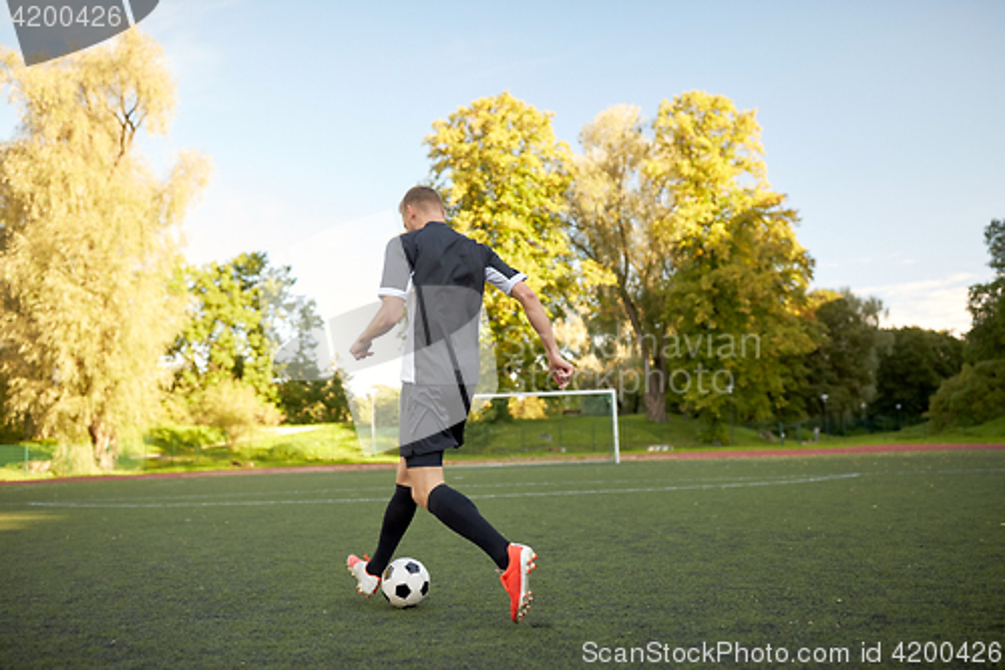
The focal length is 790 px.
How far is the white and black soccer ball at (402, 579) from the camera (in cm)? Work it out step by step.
Opposite edges: (404, 557), (404, 608)
Physical size ~ 24.7 cm
Apparent size = 608 - 557 = 51 px
Distance from the camera = focal length * physical size / apparent size = 790 * 24.7 / 51 = 382.6 cm
